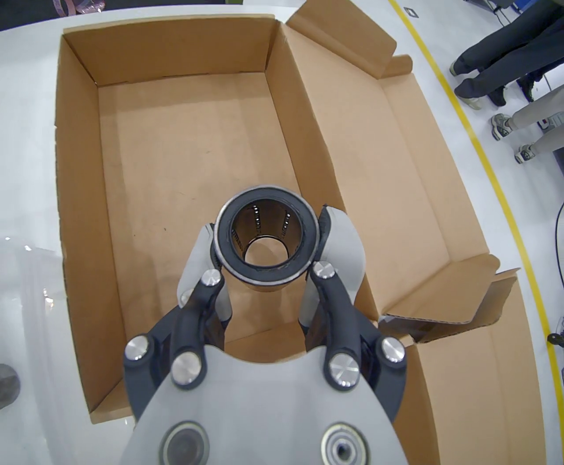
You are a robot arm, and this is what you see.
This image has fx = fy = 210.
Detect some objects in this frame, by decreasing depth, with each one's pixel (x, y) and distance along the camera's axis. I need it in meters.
- gray sneaker: [474, 103], 1.324 m
- open cardboard box: [160, 122], 0.233 m

